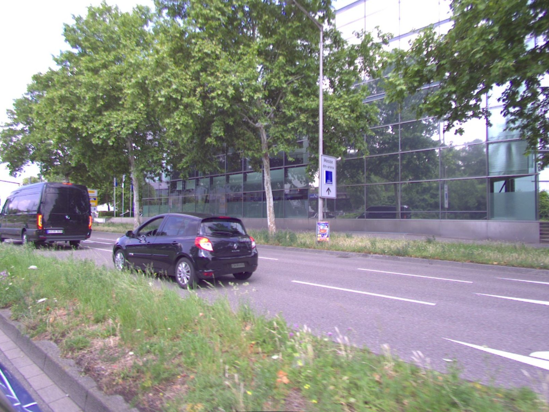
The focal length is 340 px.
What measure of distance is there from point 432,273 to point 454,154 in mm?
19805

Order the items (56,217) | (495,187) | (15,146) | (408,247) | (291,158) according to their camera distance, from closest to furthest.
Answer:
(56,217) < (408,247) < (291,158) < (495,187) < (15,146)

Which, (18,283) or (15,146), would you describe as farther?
(15,146)

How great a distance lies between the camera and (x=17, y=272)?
619 cm

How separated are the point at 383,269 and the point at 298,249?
258 inches

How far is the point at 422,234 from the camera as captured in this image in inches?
870

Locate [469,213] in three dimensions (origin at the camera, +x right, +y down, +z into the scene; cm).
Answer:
(1157, 43, 2031)

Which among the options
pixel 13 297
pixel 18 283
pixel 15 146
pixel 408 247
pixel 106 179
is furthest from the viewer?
pixel 106 179

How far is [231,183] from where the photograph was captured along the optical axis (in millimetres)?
47107

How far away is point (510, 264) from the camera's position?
10.1 metres

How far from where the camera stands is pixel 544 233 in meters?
18.0

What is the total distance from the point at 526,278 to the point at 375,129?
1130 cm

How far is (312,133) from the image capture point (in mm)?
16429

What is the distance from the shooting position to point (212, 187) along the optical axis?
159 ft

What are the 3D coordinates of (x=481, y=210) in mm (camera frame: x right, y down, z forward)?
(12034, 284, 19960)

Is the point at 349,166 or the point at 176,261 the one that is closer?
the point at 176,261

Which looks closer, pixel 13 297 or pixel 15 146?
pixel 13 297

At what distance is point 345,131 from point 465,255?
7.39 m

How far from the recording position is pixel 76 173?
36581 millimetres

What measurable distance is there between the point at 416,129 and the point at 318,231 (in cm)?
1108

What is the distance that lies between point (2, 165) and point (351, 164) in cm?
3588

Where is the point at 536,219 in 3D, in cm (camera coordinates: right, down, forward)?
(1399, 68, 1828)

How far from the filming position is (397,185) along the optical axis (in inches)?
910
